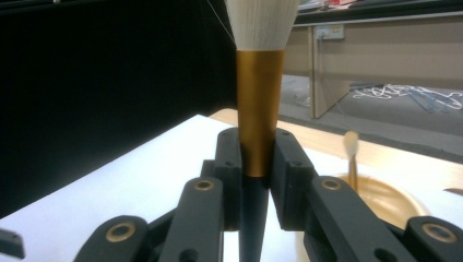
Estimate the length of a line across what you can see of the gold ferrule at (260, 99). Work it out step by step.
True size ~ 4.8 cm
Endpoints: (260, 51), (260, 176)
Size in the image = 176 - 51 = 125 px
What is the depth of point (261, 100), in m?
0.084
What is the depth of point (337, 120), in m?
1.772
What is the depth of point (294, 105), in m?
2.110
